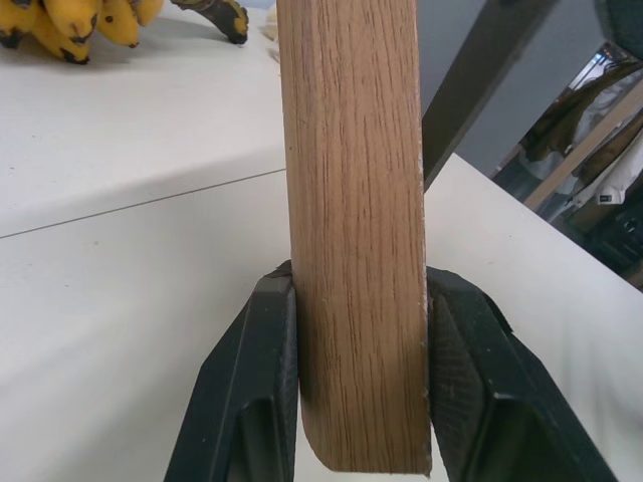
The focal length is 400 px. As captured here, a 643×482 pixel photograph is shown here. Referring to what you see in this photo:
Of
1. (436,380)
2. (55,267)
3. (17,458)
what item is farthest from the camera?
(55,267)

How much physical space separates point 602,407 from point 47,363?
35.4 centimetres

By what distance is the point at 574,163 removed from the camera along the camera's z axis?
1158 millimetres

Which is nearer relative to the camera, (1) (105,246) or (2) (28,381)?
(2) (28,381)

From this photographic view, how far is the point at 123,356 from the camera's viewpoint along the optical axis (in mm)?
163

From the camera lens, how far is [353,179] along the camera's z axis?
83 millimetres

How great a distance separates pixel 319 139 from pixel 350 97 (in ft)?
0.036

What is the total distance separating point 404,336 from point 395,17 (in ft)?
0.220

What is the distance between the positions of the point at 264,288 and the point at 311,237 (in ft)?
0.050

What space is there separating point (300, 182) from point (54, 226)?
0.166 meters

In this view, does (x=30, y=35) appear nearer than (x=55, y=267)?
No

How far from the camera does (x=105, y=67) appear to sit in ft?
1.013

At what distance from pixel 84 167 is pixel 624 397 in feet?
1.397

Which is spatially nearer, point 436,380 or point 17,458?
point 436,380

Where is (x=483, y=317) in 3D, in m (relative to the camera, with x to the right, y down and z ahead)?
(0.030, 0.014, 0.073)

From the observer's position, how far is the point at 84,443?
13.4 centimetres

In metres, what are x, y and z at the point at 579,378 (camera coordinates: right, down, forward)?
(0.202, 0.107, 0.307)

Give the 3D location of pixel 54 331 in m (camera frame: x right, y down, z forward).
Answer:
(-0.108, 0.036, 0.158)

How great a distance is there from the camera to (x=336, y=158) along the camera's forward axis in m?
0.084

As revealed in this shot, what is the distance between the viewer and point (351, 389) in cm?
8.2

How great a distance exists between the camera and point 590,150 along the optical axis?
1.124 metres

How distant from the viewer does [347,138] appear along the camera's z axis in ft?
0.275

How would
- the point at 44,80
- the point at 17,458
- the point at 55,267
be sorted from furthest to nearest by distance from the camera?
the point at 44,80
the point at 55,267
the point at 17,458
